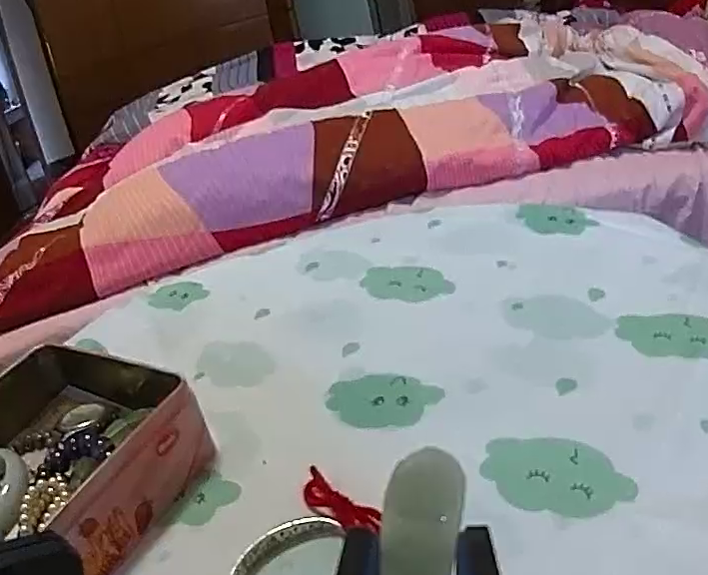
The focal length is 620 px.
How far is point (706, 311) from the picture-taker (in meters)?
0.316

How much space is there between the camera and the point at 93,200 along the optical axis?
3.751 ft

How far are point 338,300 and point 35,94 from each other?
4.738 metres

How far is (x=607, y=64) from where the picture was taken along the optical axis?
1.228 m

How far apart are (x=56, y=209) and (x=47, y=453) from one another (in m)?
1.094

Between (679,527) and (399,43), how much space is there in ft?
4.309

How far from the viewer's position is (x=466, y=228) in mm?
472

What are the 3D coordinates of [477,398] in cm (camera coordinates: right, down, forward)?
(6.3, 5.6, 30.3)

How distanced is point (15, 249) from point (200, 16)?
8.081 ft

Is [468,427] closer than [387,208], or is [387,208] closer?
[468,427]

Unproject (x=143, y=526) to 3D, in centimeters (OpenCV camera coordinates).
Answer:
(-10.6, 11.3, 27.0)

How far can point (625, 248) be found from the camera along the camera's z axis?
1.302ft

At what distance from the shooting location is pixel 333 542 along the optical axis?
24.6 cm

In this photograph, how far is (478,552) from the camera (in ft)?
0.335

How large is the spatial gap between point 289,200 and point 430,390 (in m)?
0.673

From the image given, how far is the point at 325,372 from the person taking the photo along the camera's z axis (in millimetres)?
356

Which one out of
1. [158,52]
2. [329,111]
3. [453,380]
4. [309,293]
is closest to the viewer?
[453,380]

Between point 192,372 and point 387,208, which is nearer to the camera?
point 192,372

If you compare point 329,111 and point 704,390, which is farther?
point 329,111

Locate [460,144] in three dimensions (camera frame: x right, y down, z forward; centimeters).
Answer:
(17.4, -24.5, 100.4)

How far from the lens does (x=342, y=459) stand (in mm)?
290

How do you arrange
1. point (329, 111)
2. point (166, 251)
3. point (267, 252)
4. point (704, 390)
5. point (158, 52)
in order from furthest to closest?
point (158, 52) > point (329, 111) > point (166, 251) > point (267, 252) > point (704, 390)

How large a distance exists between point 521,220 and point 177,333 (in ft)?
0.892
